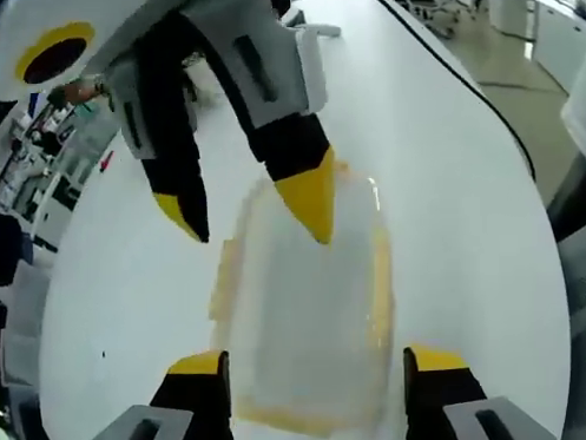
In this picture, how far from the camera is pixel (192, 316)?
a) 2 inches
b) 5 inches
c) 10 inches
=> c
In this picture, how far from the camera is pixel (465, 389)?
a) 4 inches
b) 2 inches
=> b
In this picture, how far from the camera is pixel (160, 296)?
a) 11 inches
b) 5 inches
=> a
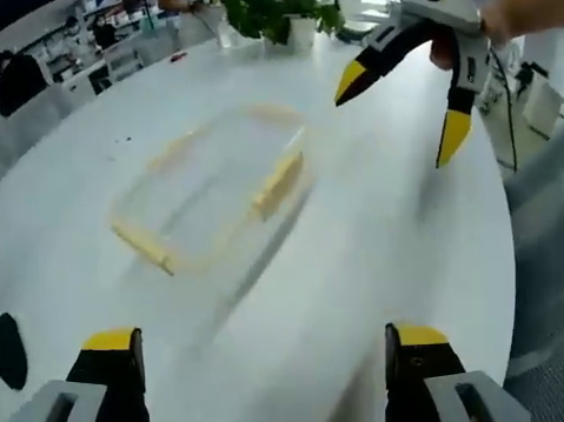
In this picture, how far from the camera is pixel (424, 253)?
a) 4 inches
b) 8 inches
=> b
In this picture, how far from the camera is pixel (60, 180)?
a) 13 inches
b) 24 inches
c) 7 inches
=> a
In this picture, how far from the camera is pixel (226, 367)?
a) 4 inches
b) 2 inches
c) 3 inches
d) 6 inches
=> d
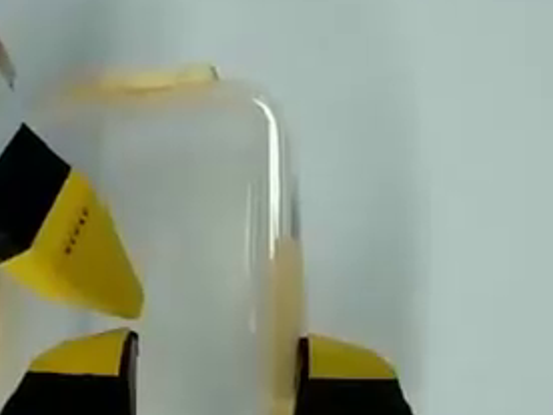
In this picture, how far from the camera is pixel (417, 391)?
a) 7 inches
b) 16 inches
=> a
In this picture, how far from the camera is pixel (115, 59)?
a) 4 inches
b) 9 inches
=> b
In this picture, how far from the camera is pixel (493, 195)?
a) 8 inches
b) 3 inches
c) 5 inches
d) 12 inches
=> a
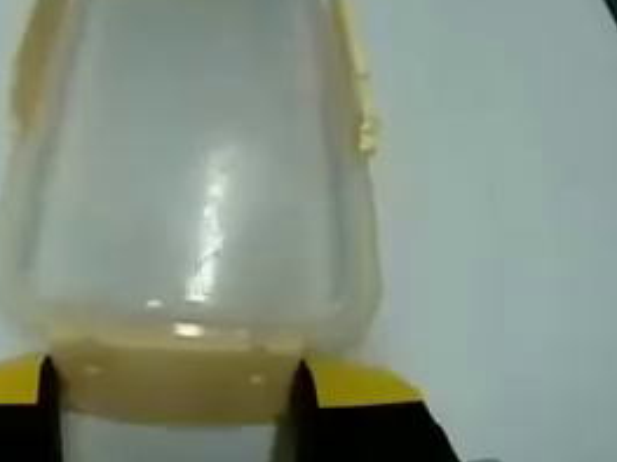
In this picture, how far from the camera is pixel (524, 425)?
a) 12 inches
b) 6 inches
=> b
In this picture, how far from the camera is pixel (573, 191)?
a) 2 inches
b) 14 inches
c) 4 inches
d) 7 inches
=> d
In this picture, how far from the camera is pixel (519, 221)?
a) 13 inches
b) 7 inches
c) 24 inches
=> b
